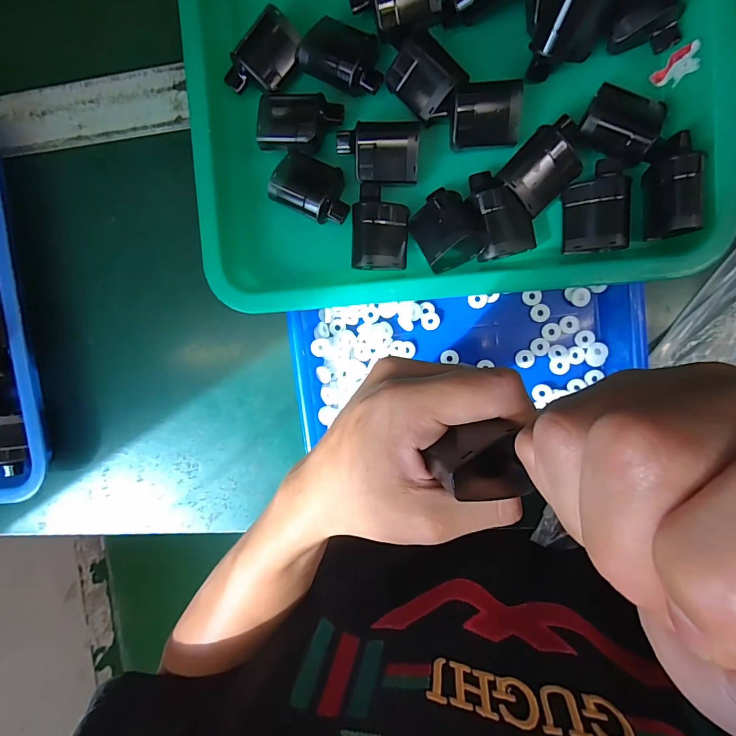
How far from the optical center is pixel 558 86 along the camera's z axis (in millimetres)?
260

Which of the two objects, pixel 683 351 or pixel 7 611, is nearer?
pixel 683 351

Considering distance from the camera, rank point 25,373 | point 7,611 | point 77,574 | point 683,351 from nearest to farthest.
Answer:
1. point 683,351
2. point 25,373
3. point 7,611
4. point 77,574

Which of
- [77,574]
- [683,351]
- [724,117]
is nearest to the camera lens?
[724,117]

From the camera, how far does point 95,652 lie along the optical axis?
1.18 metres

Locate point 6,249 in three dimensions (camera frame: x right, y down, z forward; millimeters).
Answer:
(-299, -99, 322)

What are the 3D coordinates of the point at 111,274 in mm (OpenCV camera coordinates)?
(-226, -83, 346)

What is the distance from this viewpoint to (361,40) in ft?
0.87

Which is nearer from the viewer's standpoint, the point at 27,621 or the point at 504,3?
the point at 504,3

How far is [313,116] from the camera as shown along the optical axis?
0.26 m

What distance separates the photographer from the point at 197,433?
0.35 metres

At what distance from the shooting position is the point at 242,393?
343 millimetres

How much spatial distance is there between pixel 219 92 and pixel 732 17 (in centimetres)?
30.7

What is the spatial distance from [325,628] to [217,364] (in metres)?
0.22

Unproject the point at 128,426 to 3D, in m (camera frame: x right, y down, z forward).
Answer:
(-0.217, 0.052, 0.358)

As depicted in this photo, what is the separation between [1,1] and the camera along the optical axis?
0.85 m

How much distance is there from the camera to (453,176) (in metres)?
0.27

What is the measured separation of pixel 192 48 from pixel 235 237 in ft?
0.41

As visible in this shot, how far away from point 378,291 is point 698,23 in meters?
0.24

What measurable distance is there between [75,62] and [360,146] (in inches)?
49.69

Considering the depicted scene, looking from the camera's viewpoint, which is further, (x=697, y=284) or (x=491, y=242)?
(x=697, y=284)

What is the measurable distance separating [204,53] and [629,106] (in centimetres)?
27.4

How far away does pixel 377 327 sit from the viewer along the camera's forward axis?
0.31 meters
